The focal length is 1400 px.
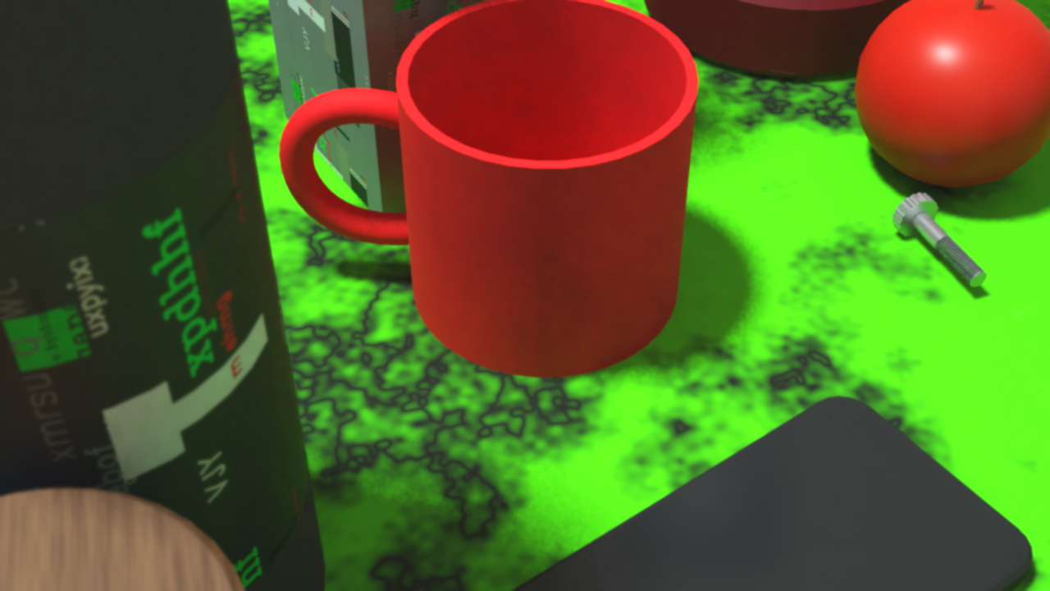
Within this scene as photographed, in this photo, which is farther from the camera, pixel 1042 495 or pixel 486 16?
pixel 486 16

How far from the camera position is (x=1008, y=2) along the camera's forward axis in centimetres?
44.0

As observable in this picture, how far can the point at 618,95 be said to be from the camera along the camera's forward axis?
423 mm

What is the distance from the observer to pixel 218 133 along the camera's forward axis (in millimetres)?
240

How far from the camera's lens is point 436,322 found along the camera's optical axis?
411mm

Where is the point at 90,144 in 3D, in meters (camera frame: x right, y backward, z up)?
(-0.066, -0.214, 0.023)

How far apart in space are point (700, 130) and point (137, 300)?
28.8cm

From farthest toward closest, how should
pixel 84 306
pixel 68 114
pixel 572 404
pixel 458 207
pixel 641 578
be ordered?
pixel 572 404 > pixel 458 207 > pixel 641 578 > pixel 84 306 > pixel 68 114

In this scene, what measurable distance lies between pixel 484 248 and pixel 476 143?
7.1 cm

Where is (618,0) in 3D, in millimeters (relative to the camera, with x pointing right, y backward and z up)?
(37, -550, 115)

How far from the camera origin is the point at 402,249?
44.4 cm

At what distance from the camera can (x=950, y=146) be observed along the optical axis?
1.420ft

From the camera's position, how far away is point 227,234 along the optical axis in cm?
25.1

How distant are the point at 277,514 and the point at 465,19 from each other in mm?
165

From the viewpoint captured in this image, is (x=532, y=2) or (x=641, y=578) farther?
(x=532, y=2)

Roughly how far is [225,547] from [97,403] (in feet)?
0.19

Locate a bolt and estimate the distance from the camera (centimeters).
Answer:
(923,222), 43.8 centimeters

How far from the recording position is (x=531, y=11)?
1.348ft
